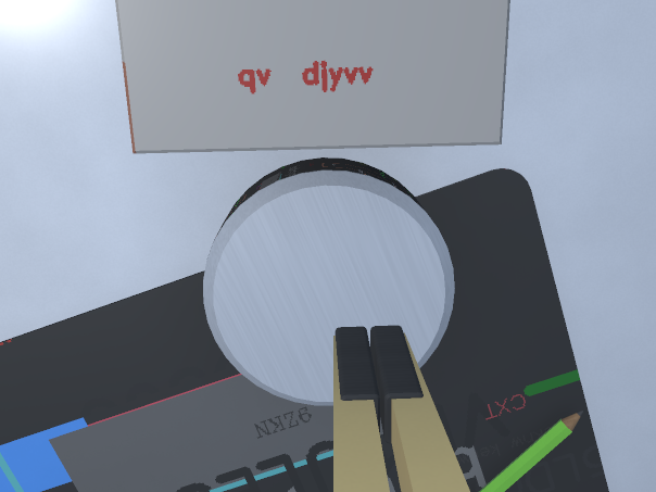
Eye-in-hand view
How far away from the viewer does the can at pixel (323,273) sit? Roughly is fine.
Approximately 0.20 m.
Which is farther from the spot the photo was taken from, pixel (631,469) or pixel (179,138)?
Pixel (631,469).
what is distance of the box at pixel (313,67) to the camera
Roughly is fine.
0.14 m or so.
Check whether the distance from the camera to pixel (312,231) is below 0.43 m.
yes
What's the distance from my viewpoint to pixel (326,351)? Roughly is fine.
Maybe 0.21 m.
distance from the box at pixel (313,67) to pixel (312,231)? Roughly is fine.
approx 0.06 m
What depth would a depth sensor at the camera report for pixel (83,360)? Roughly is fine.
0.25 m, roughly.
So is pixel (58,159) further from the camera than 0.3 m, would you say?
no
